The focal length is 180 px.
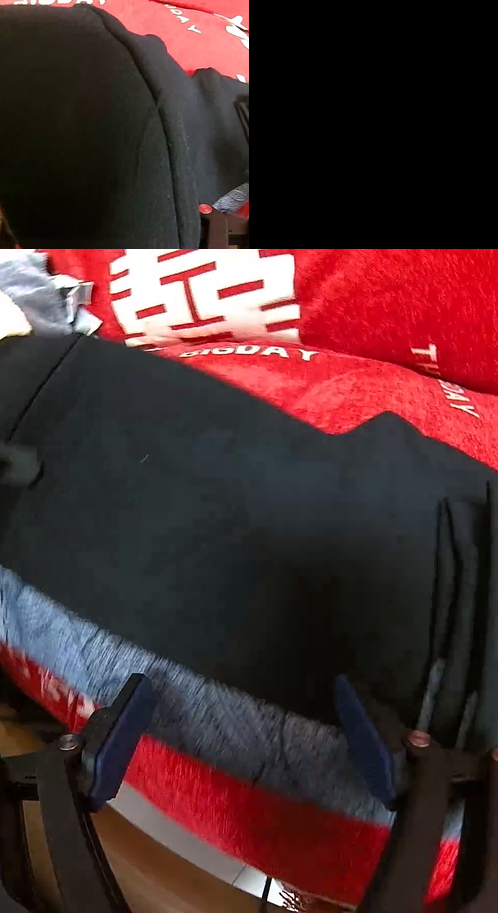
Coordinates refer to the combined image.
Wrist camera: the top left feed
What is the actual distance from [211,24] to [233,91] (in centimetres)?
26.7

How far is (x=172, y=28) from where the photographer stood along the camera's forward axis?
346mm

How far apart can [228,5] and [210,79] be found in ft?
1.113

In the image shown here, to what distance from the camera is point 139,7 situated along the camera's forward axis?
0.361 m

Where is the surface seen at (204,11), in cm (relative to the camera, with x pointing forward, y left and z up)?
(42.0, -22.5, 32.0)

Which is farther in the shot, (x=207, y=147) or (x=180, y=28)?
(x=180, y=28)

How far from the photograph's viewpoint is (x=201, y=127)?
0.227m

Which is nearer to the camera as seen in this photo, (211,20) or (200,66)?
(200,66)

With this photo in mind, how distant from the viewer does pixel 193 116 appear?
22.4 cm

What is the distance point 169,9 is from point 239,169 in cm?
39.6

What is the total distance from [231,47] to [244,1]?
175mm

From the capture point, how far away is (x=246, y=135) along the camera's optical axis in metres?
0.247

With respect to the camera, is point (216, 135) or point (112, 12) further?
point (112, 12)

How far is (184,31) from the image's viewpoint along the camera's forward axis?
1.148ft

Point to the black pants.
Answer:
(70,112)

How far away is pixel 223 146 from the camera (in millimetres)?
229

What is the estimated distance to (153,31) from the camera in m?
0.327

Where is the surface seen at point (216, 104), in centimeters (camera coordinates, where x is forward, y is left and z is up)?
(24.7, -13.5, 2.9)
